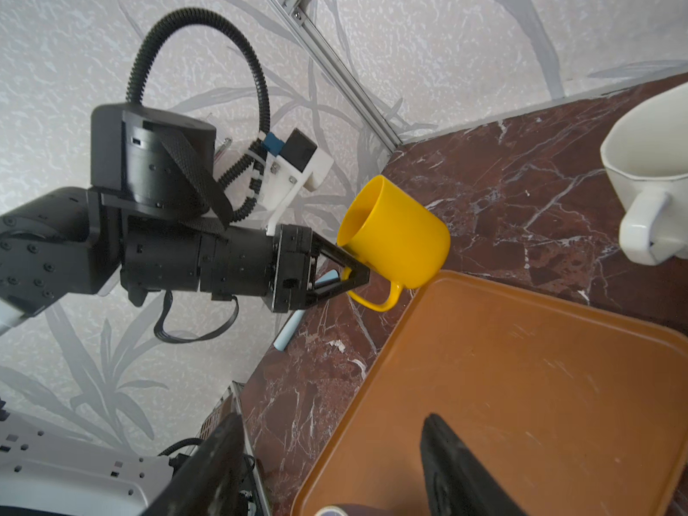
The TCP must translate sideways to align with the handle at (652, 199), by 8.7 inches to the right.
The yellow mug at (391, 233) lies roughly 7.9 inches from the fingertips.
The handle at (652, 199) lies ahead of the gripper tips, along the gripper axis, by 5.0 inches.
